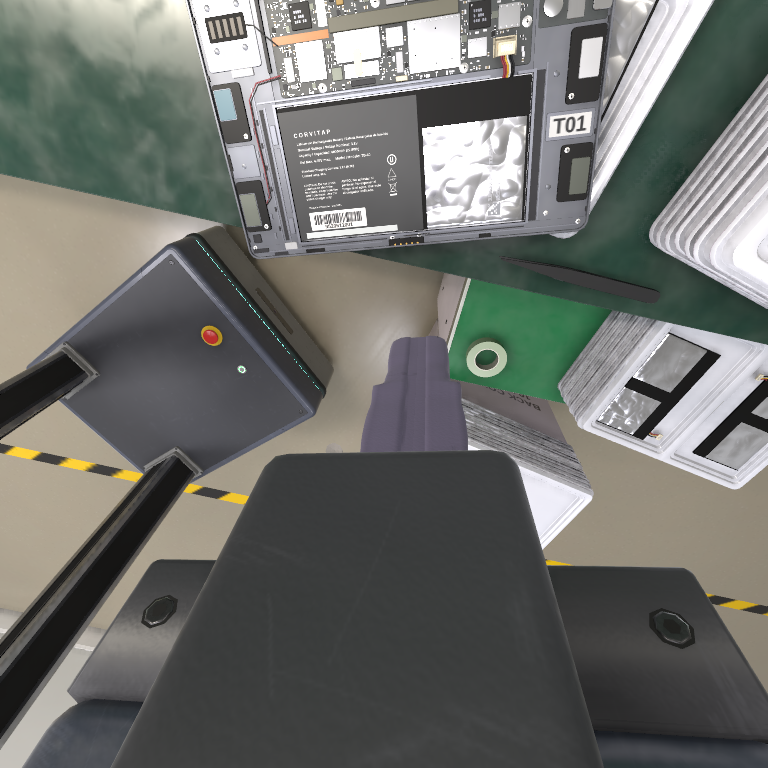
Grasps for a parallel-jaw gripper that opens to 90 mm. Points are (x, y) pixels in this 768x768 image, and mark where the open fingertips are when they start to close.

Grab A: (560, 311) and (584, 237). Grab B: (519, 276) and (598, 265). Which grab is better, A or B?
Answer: A

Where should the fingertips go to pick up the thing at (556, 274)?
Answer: [[561, 295], [581, 254]]

